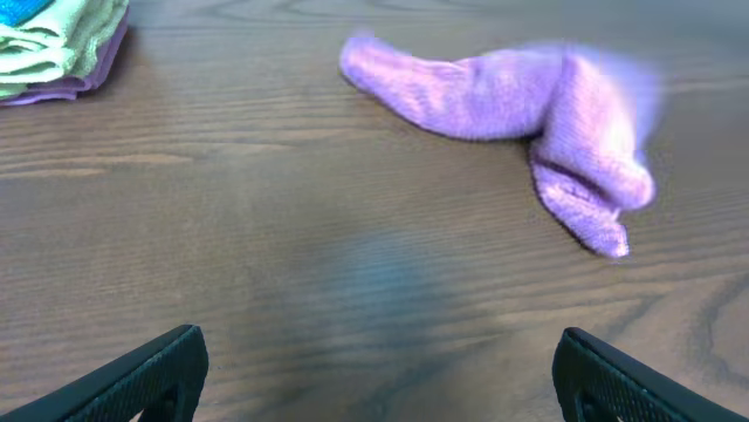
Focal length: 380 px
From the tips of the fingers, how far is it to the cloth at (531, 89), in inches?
10.4 inches
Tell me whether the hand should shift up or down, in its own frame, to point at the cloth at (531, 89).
up
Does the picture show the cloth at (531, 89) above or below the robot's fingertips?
above
